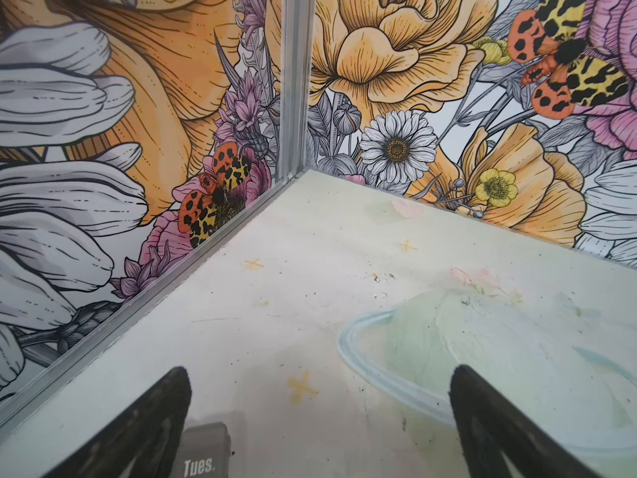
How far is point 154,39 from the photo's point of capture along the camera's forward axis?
9.46 inches

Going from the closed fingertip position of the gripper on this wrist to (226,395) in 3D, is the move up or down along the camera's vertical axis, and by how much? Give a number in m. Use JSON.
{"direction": "down", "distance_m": 0.060}

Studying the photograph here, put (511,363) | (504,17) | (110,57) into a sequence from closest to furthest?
(110,57), (511,363), (504,17)

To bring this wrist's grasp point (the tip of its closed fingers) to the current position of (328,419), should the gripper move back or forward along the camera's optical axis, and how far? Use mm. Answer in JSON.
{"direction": "forward", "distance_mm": 102}

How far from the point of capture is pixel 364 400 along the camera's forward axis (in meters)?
0.209

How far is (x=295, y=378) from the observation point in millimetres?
217

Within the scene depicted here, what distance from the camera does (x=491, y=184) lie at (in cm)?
42.8

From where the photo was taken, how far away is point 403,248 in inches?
13.86

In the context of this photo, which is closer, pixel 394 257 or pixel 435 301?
pixel 435 301

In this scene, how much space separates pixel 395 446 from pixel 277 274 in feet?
0.574

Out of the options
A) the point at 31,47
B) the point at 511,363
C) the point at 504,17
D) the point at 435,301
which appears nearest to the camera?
the point at 31,47

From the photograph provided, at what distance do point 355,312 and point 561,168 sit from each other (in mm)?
370

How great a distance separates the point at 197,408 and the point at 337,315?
132 millimetres

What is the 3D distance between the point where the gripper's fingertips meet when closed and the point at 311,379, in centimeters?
13.4

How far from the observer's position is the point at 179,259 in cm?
35.8

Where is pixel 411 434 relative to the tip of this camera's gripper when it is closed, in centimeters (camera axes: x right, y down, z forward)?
(6.6, 8.2, 9.9)

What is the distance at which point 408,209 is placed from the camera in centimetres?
42.7

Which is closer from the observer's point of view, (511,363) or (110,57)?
(110,57)

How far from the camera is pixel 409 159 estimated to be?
462mm

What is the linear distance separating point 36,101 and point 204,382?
0.219 m

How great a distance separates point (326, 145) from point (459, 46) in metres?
0.251

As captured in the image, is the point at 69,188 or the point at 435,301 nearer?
the point at 69,188

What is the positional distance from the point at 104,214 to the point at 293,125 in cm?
33.3

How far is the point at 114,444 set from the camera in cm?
6.5

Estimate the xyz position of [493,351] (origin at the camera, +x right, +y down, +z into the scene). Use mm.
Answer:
(164, 98, 253)

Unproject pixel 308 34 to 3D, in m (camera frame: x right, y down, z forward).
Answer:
(-0.016, -0.306, 0.420)

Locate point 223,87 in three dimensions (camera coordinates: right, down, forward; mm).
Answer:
(-119, -179, 333)
